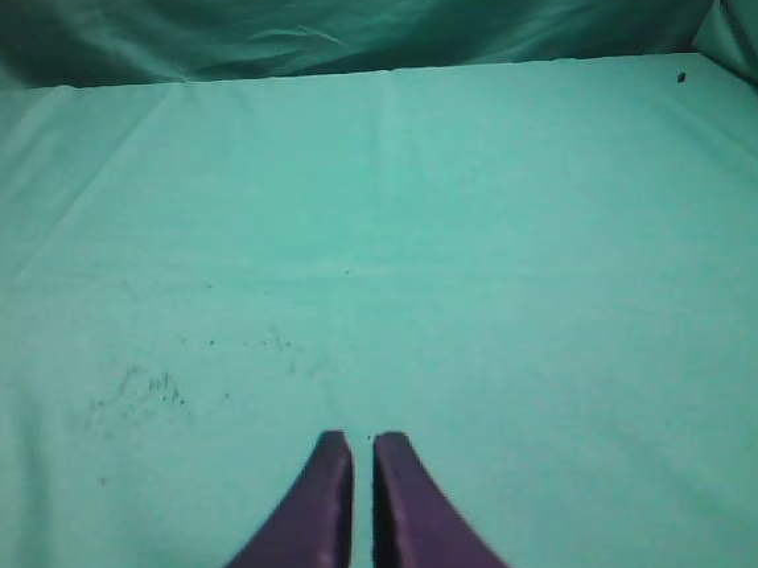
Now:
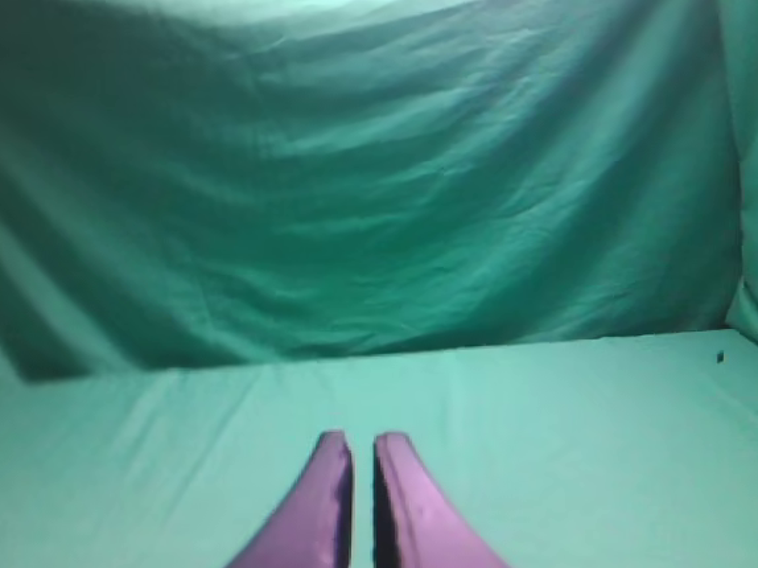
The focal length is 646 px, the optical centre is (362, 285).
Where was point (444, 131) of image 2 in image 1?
out of view
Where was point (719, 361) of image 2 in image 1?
[679, 81]
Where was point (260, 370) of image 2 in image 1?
[167, 87]
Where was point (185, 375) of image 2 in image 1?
[78, 91]
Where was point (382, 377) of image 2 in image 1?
[308, 94]
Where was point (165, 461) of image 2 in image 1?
[53, 172]
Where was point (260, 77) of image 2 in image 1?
out of view
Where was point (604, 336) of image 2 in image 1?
[559, 59]
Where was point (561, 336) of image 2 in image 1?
[513, 57]
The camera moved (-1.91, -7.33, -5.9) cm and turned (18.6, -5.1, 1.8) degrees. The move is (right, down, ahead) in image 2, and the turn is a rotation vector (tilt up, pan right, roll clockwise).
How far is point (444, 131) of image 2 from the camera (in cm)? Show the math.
In image 1: out of view, so can't triangulate
Depth ≈ 68.5 cm
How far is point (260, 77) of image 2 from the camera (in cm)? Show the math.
In image 1: out of view, so can't triangulate
Depth ≈ 70.5 cm
